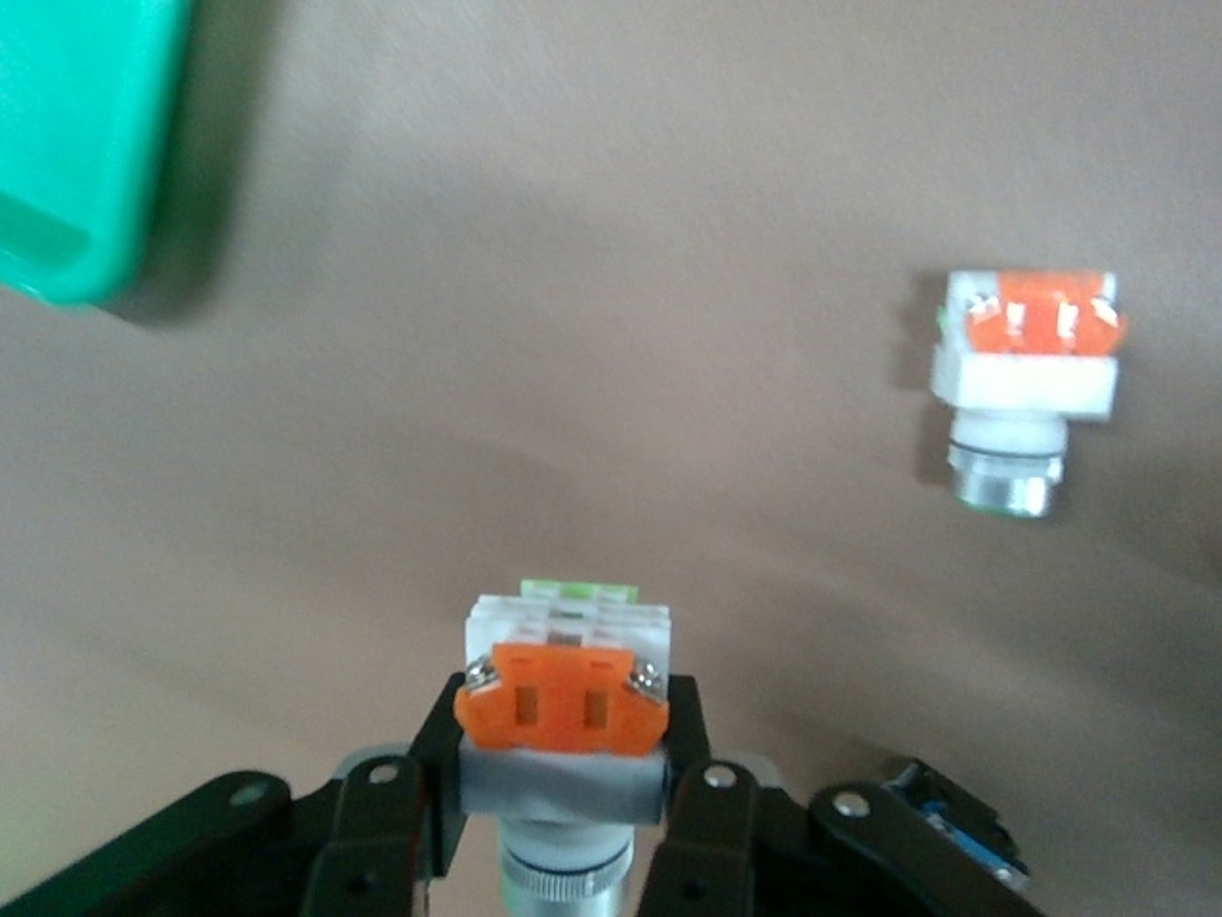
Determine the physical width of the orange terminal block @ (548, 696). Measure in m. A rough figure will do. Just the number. 0.02
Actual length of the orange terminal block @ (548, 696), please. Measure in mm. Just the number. 35
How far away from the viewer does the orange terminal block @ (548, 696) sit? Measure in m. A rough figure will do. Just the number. 0.12
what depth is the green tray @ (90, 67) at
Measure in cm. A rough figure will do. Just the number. 23
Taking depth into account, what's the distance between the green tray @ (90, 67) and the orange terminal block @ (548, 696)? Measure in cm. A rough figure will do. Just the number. 25
